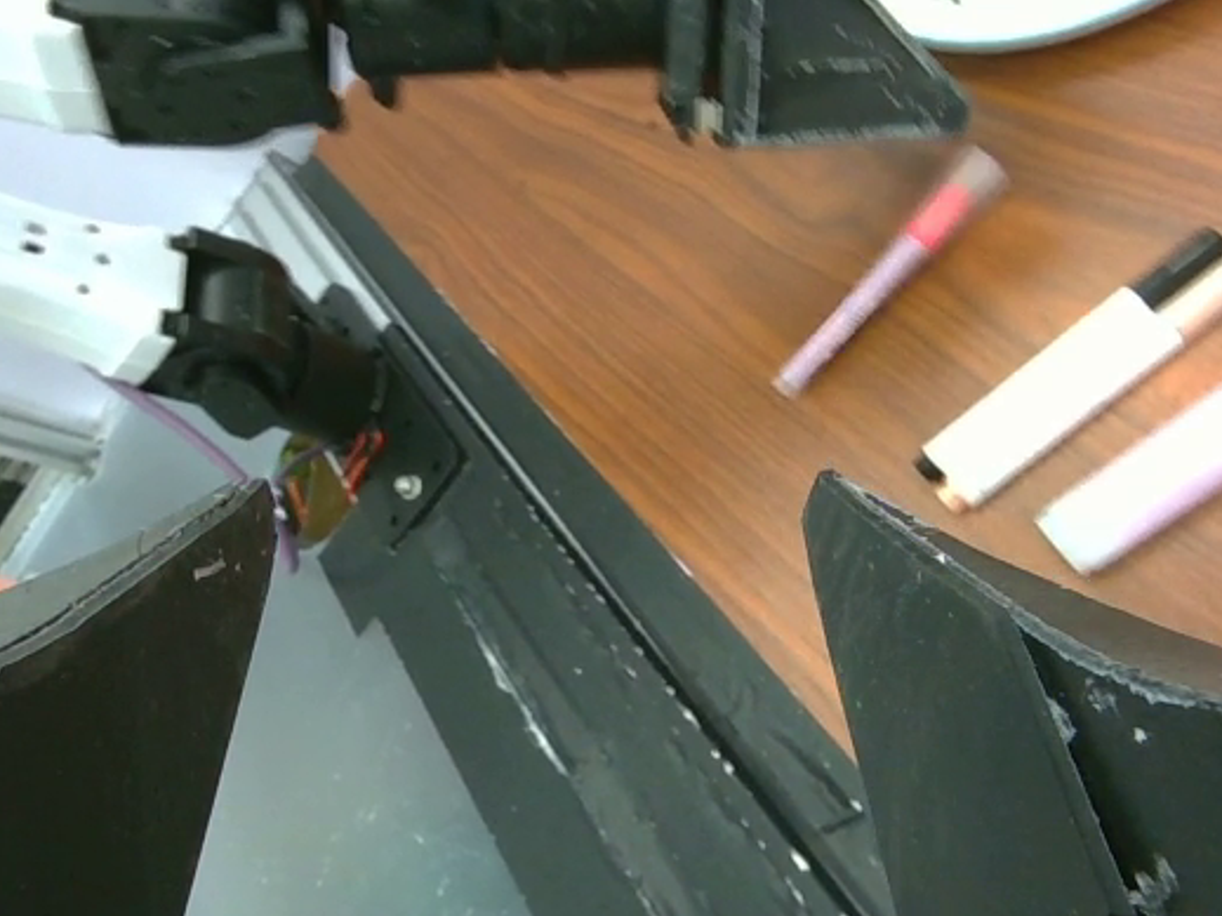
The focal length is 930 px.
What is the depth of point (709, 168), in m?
0.458
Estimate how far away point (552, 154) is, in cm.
53.9
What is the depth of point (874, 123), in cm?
30.8
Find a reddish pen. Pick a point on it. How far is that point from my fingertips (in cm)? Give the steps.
Where the fingertips would meet: pixel (535, 498), depth ≈ 14.9 cm
Reddish pen: pixel (978, 177), depth ≈ 35.8 cm
Ahead = object depth - fingertip depth = 35.8 - 14.9 = 20.9 cm
Right of the fingertips ≈ 17.0 cm
Down from the fingertips ≈ -9.9 cm
Distance = sqrt(ahead^2 + right^2 + down^2) = sqrt(20.9^2 + 17.0^2 + (-9.9)^2) = 28.7 cm
